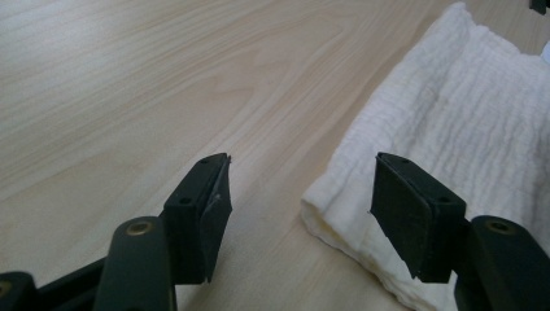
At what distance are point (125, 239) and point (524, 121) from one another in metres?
0.289

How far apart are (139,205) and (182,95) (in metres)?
0.069

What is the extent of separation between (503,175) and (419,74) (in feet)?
0.298

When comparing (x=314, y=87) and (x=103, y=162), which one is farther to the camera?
(x=314, y=87)

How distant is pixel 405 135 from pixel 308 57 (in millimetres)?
89

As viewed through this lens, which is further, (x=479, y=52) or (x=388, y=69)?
(x=479, y=52)

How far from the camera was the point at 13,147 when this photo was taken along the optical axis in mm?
129

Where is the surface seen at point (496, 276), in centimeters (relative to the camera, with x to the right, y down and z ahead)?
(4.2, 2.3, 5.3)

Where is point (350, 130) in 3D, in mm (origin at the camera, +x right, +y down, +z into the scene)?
(46, -15, 170)

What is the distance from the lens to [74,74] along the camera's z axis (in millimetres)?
156

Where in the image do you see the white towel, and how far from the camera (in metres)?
(455, 130), 0.205 metres

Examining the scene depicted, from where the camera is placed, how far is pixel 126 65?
16.7 cm

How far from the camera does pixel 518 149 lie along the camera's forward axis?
0.210 meters

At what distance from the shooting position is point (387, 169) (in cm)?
9.2

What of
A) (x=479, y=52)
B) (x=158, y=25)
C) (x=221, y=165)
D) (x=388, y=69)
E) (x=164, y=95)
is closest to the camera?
(x=221, y=165)

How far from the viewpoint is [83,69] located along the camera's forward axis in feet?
0.521

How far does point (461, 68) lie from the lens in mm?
238

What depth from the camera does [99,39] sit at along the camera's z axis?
172 mm
